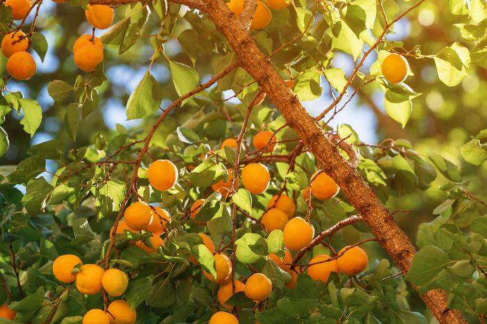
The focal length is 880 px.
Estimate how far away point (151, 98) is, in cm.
127.5
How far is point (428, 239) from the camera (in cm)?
102.2
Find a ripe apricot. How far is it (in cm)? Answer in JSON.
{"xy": [162, 174], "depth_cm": 116.7}
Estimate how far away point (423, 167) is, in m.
1.454
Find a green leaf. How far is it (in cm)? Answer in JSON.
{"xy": [145, 98], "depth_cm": 127.4}
